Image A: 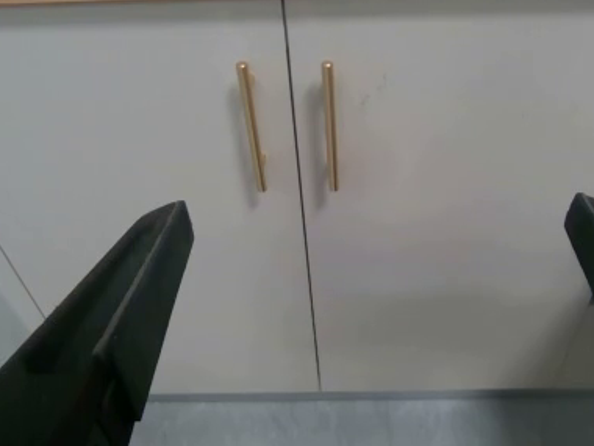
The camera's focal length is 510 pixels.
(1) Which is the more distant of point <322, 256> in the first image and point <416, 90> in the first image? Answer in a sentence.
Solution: Between point <416, 90> in the first image and point <322, 256> in the first image, the one that lies farther from the camera is point <322, 256> in the first image.
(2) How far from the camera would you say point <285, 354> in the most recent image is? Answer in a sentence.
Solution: From the lens, point <285, 354> in the most recent image is about 787 mm away.
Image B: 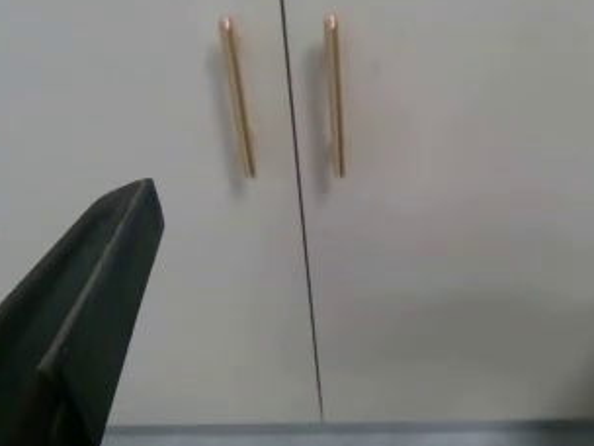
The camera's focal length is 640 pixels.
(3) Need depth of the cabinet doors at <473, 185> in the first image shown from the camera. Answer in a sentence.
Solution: The depth of the cabinet doors at <473, 185> in the first image shown is 570 mm.
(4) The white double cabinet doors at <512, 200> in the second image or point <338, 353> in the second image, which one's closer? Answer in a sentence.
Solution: Point <338, 353> in the second image and the white double cabinet doors at <512, 200> in the second image differ in depth, and the closer of them is the white double cabinet doors at <512, 200> in the second image.
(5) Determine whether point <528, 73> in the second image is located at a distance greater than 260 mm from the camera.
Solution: yes
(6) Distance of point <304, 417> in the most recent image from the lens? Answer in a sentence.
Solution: Point <304, 417> in the most recent image appears at a camera distance of 855 mm.
